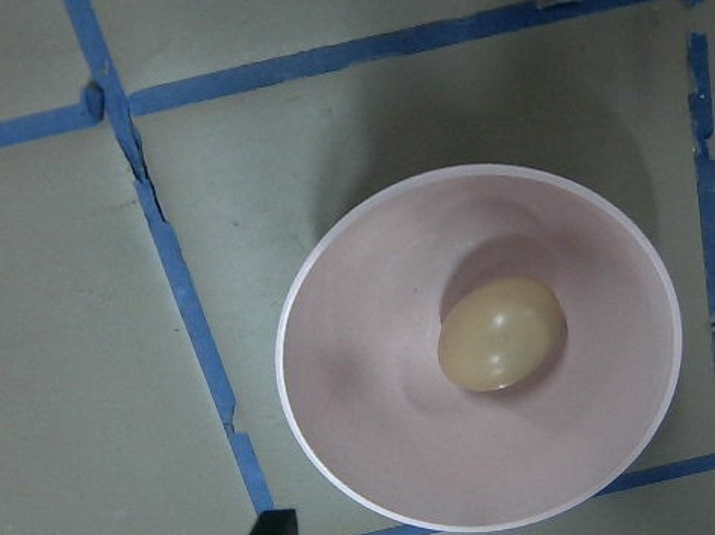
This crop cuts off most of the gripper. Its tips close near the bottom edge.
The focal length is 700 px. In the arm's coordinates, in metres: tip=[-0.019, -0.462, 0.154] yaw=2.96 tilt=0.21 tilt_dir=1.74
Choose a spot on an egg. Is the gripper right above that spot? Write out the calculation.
Egg: pixel (504, 328)
Spot straight below the gripper: (459, 310)
Error right in the image ≈ 0.017 m
Error up in the image ≈ -0.006 m
Image right, in the arm's axes = (cos(yaw), sin(yaw)) = (cos(2.96), sin(2.96)) = (-0.984, 0.181)
Image up, in the arm's axes = (-sin(yaw), cos(yaw)) = (-0.181, -0.984)
Move = error right * image right + error up * image up = 0.017 * (-0.984, 0.181) + (-0.006) * (-0.181, -0.984) = (-0.016, 0.009) m
New position = tip + move = (-0.019, -0.462) + (-0.016, 0.009) = (-0.035, -0.453) m
Distance to move = sqrt((-0.016)^2 + 0.009^2) = 0.018 m
Lined up (within 0.02 m)? 0.018 < 0.02, so yes
